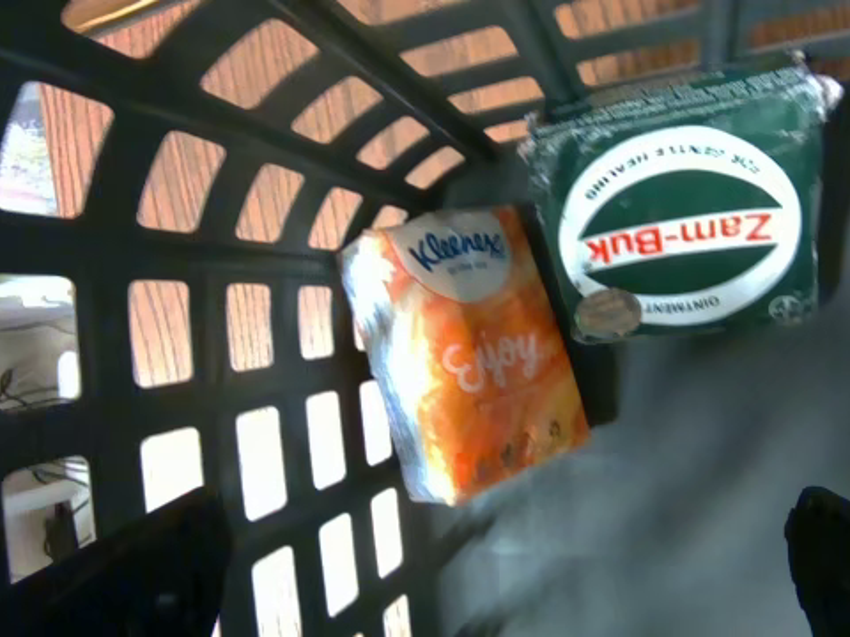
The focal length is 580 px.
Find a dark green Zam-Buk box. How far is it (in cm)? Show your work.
Pixel: (673, 161)
Endpoints: (546, 235), (818, 184)
Size in pixels = √((818 − 546)² + (235 − 184)²) = 277 px
Actual size ≈ 6.1 cm
Distance = focal length × actual size / size in pixels = 580 × 6.1 / 277 = 12.8 cm
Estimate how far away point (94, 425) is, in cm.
10.2
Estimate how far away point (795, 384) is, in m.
0.165
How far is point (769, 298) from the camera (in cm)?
14.5
